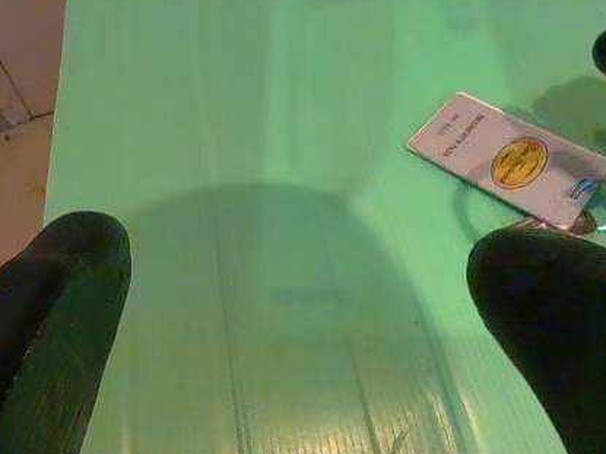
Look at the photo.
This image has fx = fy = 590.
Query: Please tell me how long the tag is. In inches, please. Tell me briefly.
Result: It measures roughly 3.2 in.
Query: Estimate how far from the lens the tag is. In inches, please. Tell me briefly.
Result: That's 11.0 in.
